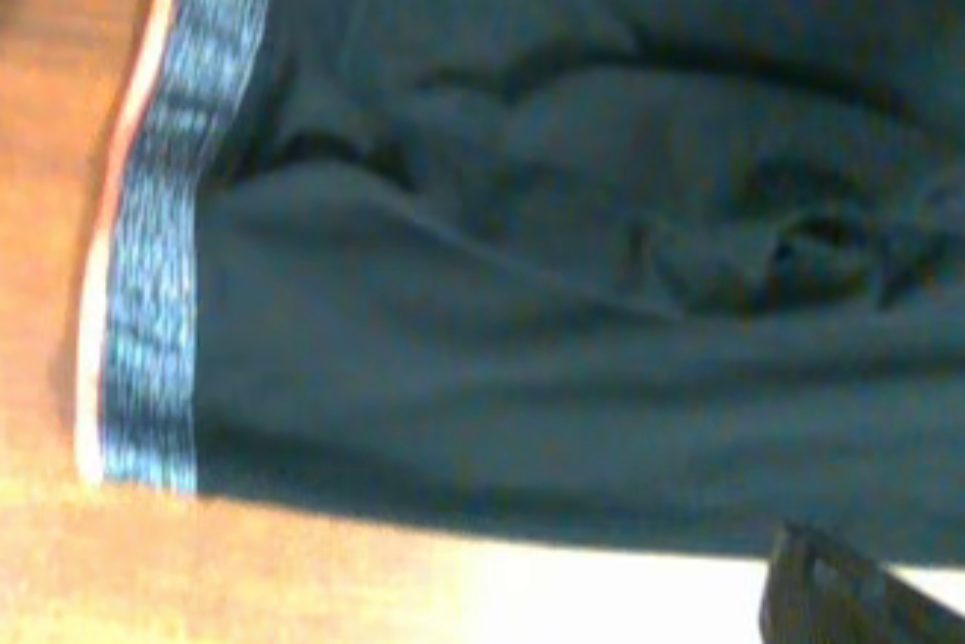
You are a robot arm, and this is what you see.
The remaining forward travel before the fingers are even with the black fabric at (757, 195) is 30.3 cm.
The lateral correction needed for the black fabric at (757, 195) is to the right.
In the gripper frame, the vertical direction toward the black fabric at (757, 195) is down.
